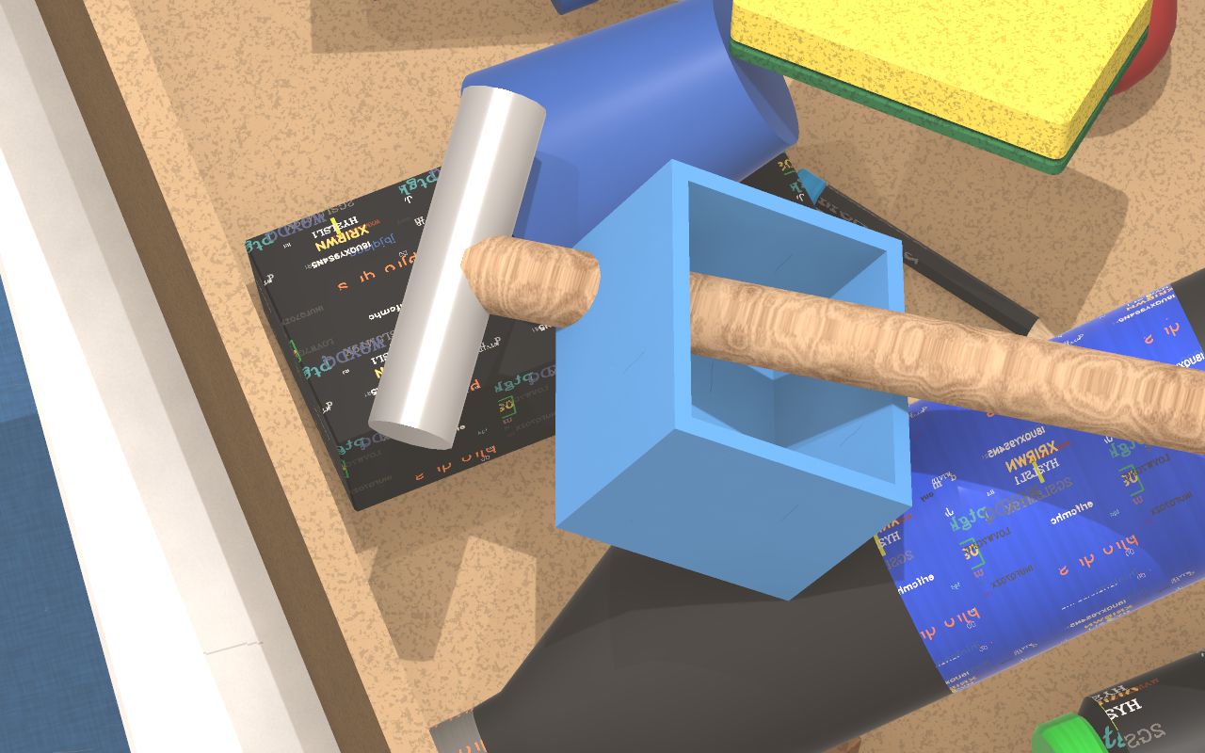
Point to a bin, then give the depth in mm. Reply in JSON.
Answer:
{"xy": [698, 468], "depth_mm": 1596}

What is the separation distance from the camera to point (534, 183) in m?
1.72

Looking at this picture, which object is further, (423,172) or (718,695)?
(423,172)

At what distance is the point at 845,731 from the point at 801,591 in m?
0.05

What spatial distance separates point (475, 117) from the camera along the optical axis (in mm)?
1672

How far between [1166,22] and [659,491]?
12.35 inches

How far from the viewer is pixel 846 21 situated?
1.69 metres

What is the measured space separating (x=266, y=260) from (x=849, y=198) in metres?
0.20

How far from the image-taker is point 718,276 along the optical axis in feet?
5.49

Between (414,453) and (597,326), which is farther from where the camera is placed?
(414,453)

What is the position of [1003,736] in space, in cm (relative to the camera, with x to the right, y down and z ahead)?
(13.3, 11.9, 179.5)

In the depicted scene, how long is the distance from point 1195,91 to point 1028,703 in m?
0.23

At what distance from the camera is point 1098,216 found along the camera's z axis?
1851 millimetres

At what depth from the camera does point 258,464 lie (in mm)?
1655

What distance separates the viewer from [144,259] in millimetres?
1820

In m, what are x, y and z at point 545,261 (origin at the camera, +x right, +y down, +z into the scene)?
(-0.017, -0.035, 1.654)

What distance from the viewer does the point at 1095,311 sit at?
1.84m

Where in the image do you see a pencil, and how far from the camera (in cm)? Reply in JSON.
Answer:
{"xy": [928, 261], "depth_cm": 183.5}

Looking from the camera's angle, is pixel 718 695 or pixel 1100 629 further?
pixel 1100 629
